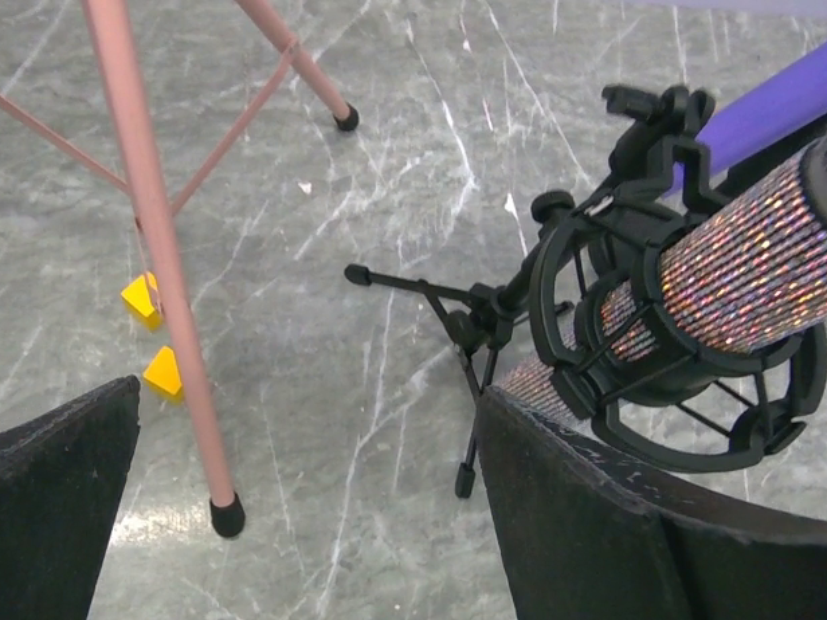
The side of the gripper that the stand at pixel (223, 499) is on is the left.
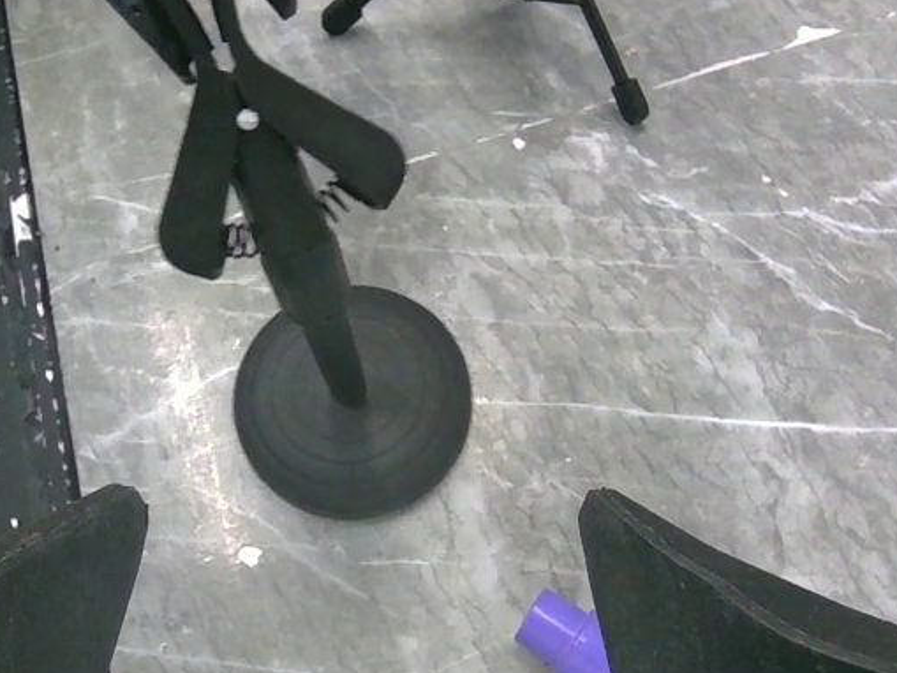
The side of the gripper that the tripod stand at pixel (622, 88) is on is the right.
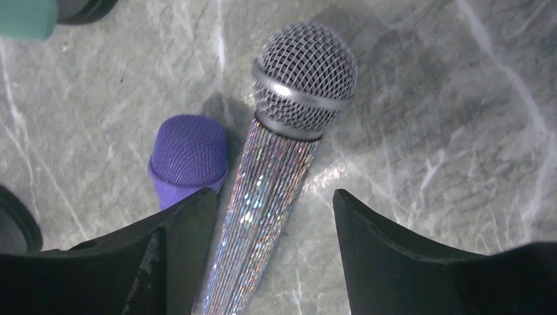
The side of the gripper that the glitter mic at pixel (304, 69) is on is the right.
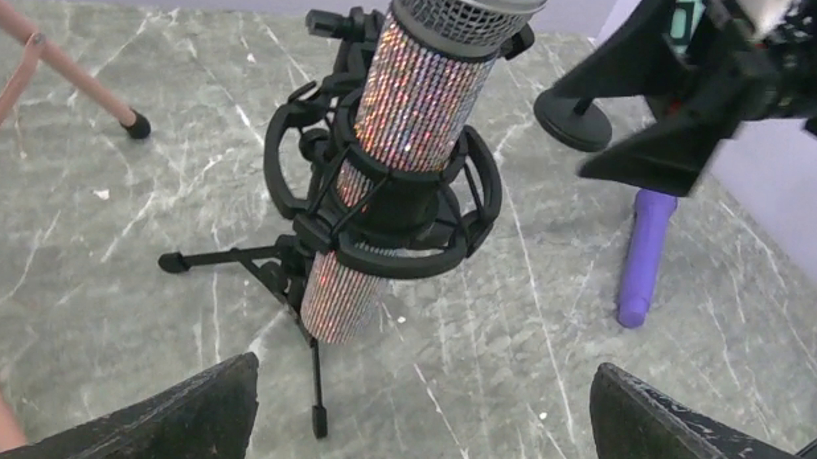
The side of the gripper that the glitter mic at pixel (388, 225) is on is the left.
